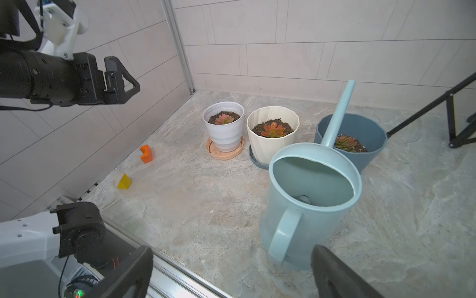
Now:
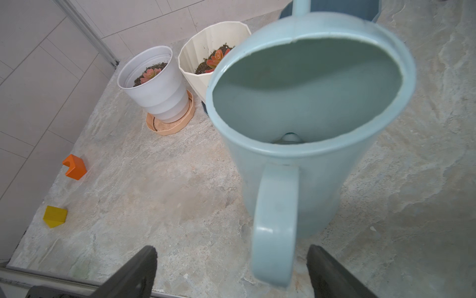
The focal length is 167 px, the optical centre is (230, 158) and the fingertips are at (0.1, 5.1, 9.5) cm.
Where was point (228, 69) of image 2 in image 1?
[284, 158]
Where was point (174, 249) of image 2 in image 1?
[200, 240]
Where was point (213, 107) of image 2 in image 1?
[272, 171]
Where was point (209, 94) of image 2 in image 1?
[272, 164]
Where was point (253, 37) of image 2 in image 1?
[299, 147]
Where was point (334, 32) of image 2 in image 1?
[332, 166]
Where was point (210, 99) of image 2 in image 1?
[272, 166]
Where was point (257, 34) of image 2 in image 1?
[301, 147]
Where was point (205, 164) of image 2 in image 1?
[238, 191]
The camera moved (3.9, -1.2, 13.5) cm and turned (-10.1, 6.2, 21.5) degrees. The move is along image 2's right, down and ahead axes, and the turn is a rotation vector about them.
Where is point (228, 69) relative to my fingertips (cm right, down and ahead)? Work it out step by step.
Match in image 1: (284, 158)
Lens distortion: small, but non-square pixels can throw off triangulation
Depth ≈ 11.1 cm
Right of the camera ≈ -0.1 cm
Down from the camera ≈ -5.5 cm
Offset = (right, down, depth) - fingertips = (-0.1, -5.5, 11.1) - (0.1, 5.1, 9.5) = (-0.2, -10.6, 1.6) cm
Is that point where the fingertips would close? no
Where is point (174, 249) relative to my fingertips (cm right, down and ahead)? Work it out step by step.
Match in image 1: (200, 240)
Lens distortion: small, but non-square pixels can throw off triangulation
Depth ≈ 29.0 cm
Right of the camera ≈ -9.7 cm
Down from the camera ≈ 14.7 cm
Offset = (right, down, depth) - fingertips = (-9.7, 14.7, 29.0) - (0.1, 5.1, 9.5) = (-9.8, 9.6, 19.5) cm
Is that point where the fingertips would close? no
